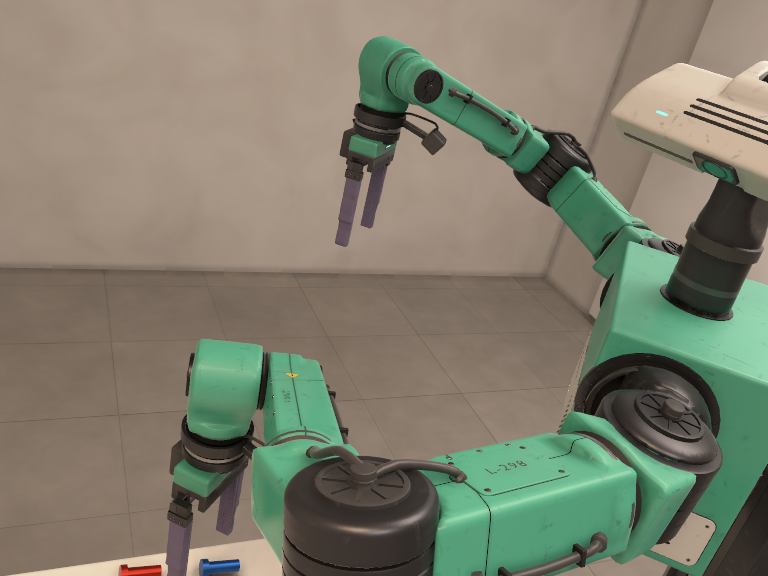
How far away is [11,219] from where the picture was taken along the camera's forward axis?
117.64 inches

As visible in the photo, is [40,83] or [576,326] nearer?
[40,83]

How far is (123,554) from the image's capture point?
76.09 inches

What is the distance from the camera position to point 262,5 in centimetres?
293.1

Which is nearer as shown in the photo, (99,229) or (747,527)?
(747,527)

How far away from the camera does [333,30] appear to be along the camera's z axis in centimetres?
308.9

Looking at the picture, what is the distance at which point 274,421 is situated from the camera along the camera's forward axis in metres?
0.53

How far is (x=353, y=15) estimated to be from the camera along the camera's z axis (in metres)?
3.09

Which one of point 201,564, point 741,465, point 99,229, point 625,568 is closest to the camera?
point 741,465

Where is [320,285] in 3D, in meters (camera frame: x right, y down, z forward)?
(-0.319, -0.013, 3.567)

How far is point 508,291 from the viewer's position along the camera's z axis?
4.00 meters

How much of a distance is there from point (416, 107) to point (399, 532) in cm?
321.3

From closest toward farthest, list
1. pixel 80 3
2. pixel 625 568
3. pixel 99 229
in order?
pixel 625 568, pixel 80 3, pixel 99 229

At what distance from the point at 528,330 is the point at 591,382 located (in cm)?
306.5

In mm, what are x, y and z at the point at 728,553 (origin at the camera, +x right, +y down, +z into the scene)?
(336, 259, 693)

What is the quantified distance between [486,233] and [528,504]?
359.9 cm

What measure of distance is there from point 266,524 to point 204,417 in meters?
0.22

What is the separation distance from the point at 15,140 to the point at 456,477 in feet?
9.62

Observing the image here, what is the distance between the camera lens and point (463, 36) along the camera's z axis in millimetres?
3325

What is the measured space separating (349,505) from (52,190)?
3001 mm

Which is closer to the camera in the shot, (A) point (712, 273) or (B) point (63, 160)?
(A) point (712, 273)

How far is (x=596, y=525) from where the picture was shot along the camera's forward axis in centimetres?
45.7

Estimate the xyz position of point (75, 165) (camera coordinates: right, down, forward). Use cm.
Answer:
(-129.3, -51.3, 297.4)
